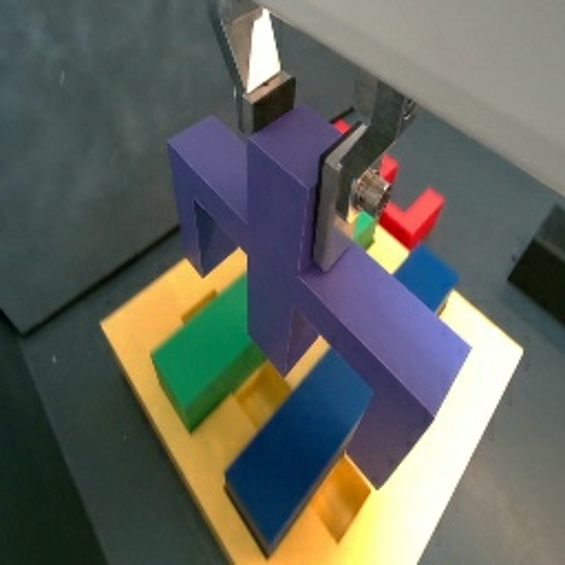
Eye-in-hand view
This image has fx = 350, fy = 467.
The surface at 336,446 and the surface at 336,343 differ in depth, and the closer of them is the surface at 336,343.
The surface at 314,239 and the surface at 550,380 differ in depth, and the closer of them is the surface at 314,239.
The surface at 122,409 and the surface at 488,241 differ in depth, and the closer of them is the surface at 122,409.
The Euclidean distance from the surface at 122,409 to the surface at 488,241 measures 0.41 m.
Along the camera's viewing axis, the surface at 40,369 is 0.30 m out.
